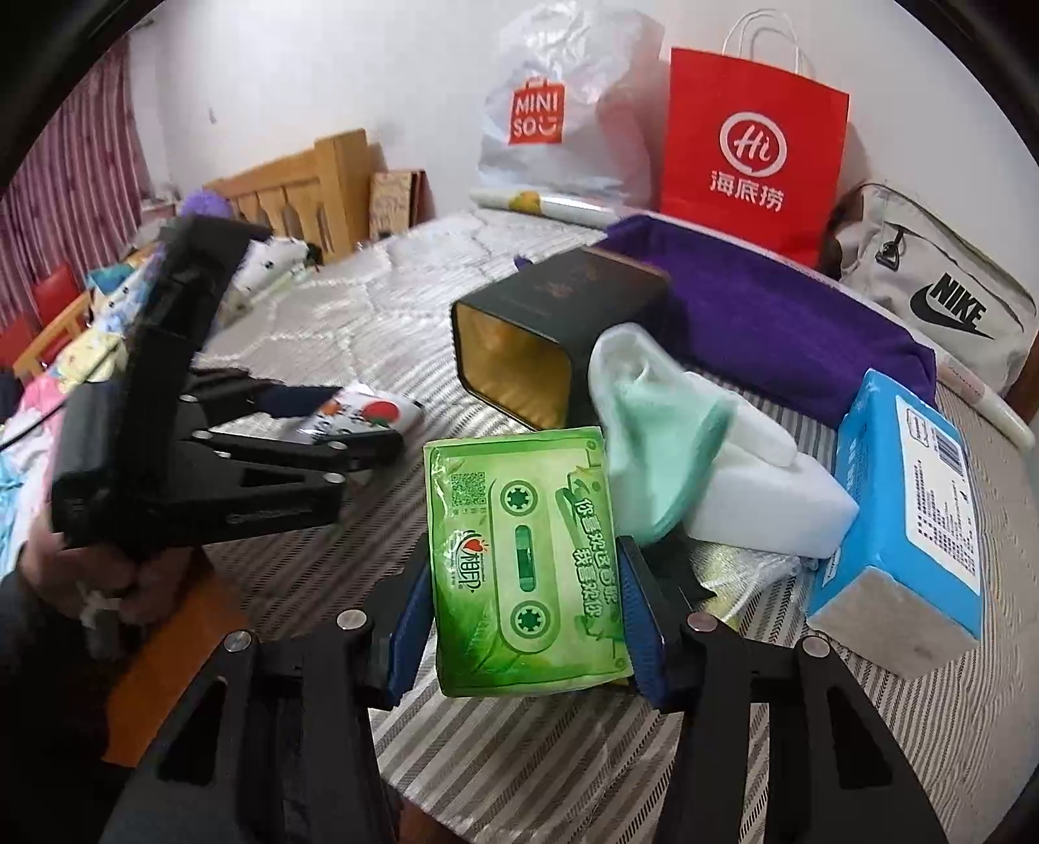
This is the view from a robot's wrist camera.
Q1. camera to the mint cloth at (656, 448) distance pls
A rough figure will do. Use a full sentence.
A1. From the lens, the mint cloth at (656, 448) is about 5 inches away.

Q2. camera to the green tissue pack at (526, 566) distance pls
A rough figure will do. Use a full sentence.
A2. From the lens, the green tissue pack at (526, 566) is about 4 inches away.

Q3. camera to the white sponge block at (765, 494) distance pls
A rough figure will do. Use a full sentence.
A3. From the lens, the white sponge block at (765, 494) is about 5 inches away.

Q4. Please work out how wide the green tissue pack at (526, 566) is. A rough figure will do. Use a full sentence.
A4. Measured across, the green tissue pack at (526, 566) comes to 2 inches.

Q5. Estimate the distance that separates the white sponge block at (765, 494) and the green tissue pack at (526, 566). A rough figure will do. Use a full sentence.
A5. The 3D distance between the white sponge block at (765, 494) and the green tissue pack at (526, 566) comes to 4 inches.

